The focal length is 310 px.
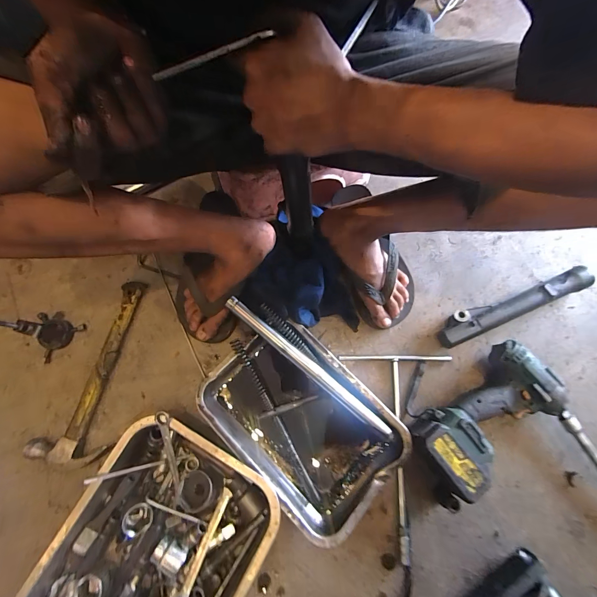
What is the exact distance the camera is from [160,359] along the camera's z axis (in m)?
0.582

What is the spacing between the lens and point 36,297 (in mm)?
605

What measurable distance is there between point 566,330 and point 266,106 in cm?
65.2

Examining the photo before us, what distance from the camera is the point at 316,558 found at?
0.489 metres

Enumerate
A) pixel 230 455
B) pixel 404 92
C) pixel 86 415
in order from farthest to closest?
pixel 86 415, pixel 230 455, pixel 404 92

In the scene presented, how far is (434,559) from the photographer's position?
484 mm

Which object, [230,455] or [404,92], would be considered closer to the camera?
[404,92]

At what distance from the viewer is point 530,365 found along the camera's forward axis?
498mm

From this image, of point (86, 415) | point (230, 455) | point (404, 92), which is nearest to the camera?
point (404, 92)

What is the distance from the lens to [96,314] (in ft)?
1.943

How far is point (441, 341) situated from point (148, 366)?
54.0 centimetres

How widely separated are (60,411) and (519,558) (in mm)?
784

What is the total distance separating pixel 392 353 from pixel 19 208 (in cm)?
54.6

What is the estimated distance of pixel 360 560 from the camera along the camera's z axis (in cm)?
48.4

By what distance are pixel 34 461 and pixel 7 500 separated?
0.237 ft

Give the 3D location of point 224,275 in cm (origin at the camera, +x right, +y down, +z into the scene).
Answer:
(-12.3, -3.8, 52.2)

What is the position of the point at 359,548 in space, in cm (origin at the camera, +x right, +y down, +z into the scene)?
(9.6, 39.2, 48.8)

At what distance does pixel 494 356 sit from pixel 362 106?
1.583 feet

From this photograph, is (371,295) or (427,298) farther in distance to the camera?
(427,298)

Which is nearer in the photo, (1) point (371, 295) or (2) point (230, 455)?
(2) point (230, 455)

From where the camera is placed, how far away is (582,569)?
0.474 meters

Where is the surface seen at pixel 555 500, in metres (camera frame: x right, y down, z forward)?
(0.412, 0.323, 0.497)

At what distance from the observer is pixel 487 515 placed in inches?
19.79
